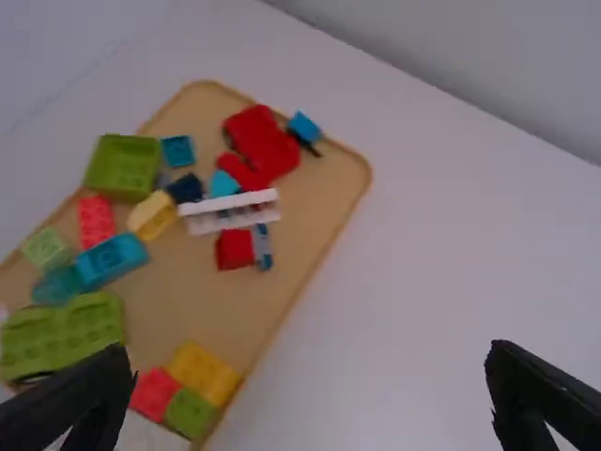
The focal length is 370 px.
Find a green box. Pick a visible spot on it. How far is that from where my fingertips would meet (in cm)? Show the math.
Where the fingertips would meet: pixel (310, 362), depth ~ 9.5 cm
Green box: pixel (122, 171), depth ~ 37.3 cm
Ahead = object depth - fingertip depth = 37.3 - 9.5 = 27.8 cm
Right of the fingertips ~ -19.1 cm
Down from the fingertips ~ -9.3 cm
Straight-line distance = sqrt(ahead**2 + right**2 + down**2) = sqrt(27.8**2 + (-19.1)**2 + (-9.3)**2) = 35.0 cm
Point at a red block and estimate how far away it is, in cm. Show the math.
Position in the image: (155, 389)
Edge pixels: (142, 413), (165, 372)
Size in pixels = sqrt((165 - 142)**2 + (413 - 372)**2) = 47 px
Physical size ~ 3.7 cm
Depth = focal length * physical size / size in pixels = 370 * 3.7 / 47 = 29.1 cm
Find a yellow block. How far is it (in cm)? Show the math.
Position in the image: (194, 368)
Edge pixels: (175, 354), (232, 392)
Size in pixels = sqrt((232 - 175)**2 + (392 - 354)**2) = 69 px
Physical size ~ 6.0 cm
Depth = focal length * physical size / size in pixels = 370 * 6.0 / 69 = 32.2 cm
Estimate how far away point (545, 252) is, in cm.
40.0
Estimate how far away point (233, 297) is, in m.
0.362
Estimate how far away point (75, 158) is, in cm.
42.5
